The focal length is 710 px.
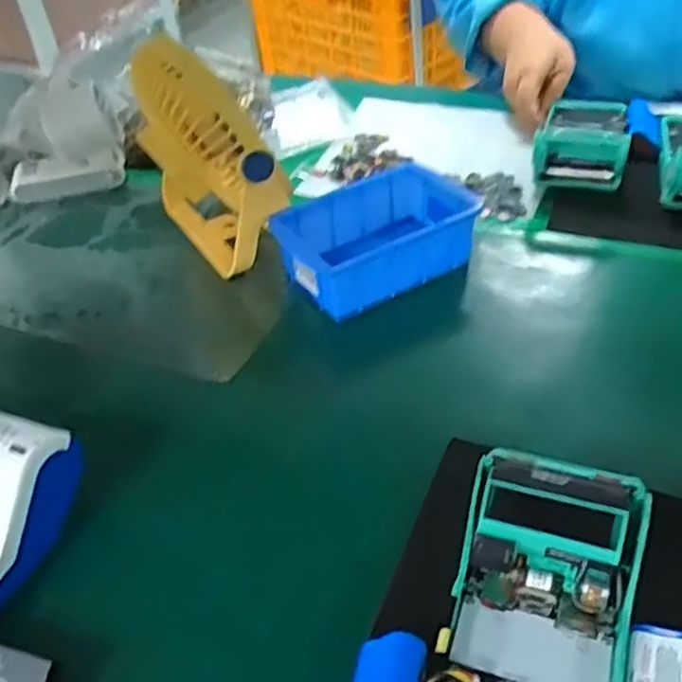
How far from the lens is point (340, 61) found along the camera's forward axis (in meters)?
2.226

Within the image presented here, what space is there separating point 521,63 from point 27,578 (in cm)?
65.5

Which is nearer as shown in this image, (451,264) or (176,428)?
(176,428)

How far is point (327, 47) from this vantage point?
87.29 inches

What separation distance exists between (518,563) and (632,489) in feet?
0.209

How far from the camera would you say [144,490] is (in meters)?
0.433

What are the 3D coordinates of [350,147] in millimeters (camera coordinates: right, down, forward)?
(11, -212, 775)

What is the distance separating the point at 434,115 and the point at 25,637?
2.292 feet

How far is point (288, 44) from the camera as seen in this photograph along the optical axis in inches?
95.71

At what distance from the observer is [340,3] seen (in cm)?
213.3

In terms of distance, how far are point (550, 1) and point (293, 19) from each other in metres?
1.673

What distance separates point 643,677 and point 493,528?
84mm

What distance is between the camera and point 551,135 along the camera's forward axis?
0.610m

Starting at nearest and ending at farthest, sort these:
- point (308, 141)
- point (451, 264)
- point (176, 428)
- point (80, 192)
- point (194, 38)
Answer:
point (176, 428), point (451, 264), point (80, 192), point (308, 141), point (194, 38)

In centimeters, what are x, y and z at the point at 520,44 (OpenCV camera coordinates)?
(19.0, -31.4, 75.0)

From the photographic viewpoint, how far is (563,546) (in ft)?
1.037

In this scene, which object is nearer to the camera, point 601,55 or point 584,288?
point 584,288

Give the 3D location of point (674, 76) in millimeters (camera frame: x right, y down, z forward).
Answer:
(366, -290, 777)

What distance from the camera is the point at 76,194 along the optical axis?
2.294 feet

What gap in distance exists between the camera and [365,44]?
7.122 ft

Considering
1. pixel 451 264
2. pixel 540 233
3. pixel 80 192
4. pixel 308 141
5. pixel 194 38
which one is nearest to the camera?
pixel 451 264

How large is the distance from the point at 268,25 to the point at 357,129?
1.825 metres

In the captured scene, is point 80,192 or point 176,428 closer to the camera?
point 176,428
